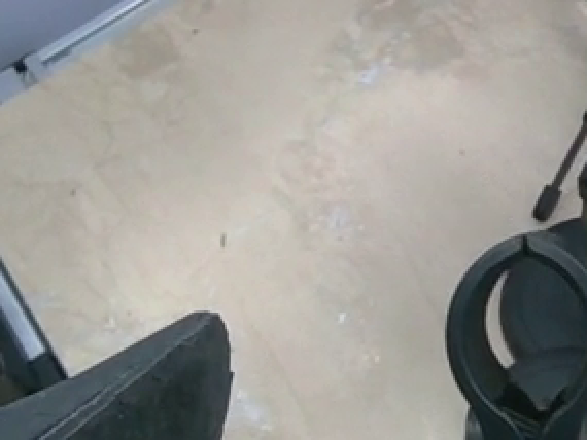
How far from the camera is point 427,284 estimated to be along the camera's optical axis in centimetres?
51.6

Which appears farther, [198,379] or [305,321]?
[305,321]

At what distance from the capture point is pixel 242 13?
654mm

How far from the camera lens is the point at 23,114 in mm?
658

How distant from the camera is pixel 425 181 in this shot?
0.549 metres

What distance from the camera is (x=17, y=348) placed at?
1.838 feet

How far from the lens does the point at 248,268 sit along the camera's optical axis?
0.552 metres

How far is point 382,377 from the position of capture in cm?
49.7

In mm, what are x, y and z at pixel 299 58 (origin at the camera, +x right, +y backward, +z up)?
(6, -620, 110)

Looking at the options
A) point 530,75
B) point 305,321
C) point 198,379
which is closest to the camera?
point 198,379

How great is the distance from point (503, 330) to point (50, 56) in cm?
41.0

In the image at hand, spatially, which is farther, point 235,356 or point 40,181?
point 40,181

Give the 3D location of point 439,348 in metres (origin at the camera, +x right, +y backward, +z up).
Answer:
(0.082, -0.496, -0.072)

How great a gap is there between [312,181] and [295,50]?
0.108m

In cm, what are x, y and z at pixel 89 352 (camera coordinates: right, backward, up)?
(-11.4, -55.4, -7.7)

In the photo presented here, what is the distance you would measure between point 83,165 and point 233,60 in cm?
12.0

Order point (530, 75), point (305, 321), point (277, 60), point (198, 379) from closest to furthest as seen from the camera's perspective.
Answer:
point (198, 379) → point (305, 321) → point (530, 75) → point (277, 60)

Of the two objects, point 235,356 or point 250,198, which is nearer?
point 235,356

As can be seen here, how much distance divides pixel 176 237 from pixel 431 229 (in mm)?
158

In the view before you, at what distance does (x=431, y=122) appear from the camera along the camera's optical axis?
22.36 inches

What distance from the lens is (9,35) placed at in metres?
0.715

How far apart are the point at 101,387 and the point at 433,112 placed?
48.2cm

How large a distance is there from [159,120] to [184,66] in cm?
4.5
